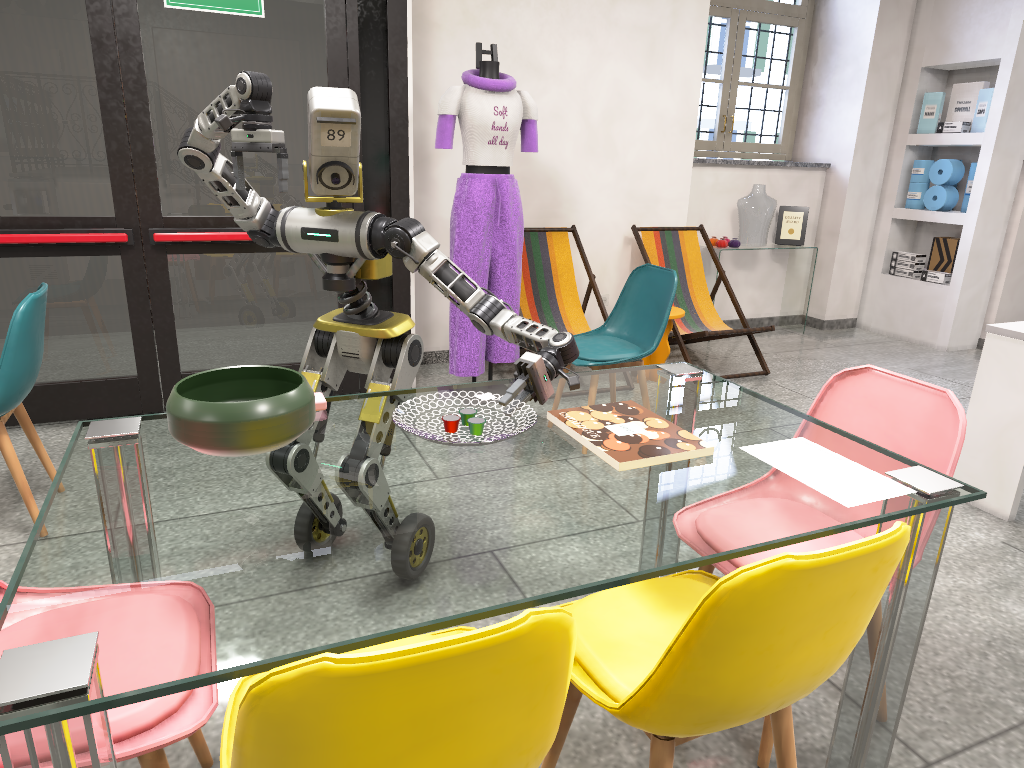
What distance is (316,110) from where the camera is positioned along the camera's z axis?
5.361 feet

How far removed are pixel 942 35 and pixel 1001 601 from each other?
464.1 cm

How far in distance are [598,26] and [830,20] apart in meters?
2.424

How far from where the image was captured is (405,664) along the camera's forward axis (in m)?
0.682

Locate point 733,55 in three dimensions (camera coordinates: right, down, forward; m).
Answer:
(1.750, -2.596, 5.480)

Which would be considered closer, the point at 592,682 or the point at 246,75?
the point at 592,682

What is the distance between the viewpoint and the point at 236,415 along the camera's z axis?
1228 mm

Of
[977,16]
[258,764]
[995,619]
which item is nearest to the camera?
[258,764]

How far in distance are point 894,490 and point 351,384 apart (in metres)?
3.103

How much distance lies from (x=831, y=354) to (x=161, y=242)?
4434mm

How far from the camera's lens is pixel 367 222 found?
1.788 m

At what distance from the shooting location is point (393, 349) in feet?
6.653

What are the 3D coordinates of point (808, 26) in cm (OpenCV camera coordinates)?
(243.2, -293.2, 568.9)

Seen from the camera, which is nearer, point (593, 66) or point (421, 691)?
point (421, 691)

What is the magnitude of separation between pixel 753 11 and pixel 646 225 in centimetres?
210.7

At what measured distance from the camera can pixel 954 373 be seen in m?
4.730

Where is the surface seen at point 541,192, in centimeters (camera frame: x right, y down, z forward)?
(19.1, -124.3, 450.1)

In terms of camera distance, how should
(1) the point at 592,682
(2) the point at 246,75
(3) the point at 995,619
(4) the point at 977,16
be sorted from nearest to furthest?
(1) the point at 592,682
(2) the point at 246,75
(3) the point at 995,619
(4) the point at 977,16

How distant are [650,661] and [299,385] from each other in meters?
0.867

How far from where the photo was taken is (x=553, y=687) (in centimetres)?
82.8

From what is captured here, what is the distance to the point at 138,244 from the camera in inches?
129.05

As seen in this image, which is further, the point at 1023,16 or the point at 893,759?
the point at 1023,16

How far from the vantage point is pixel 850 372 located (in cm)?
177.1
